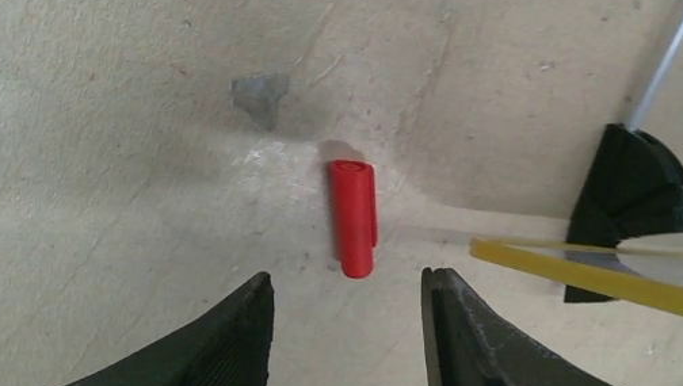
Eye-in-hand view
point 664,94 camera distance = 8.5 in
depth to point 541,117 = 7.9 in
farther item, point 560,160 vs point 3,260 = Point 560,160
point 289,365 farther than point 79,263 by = 1.7 in
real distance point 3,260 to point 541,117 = 6.8 in
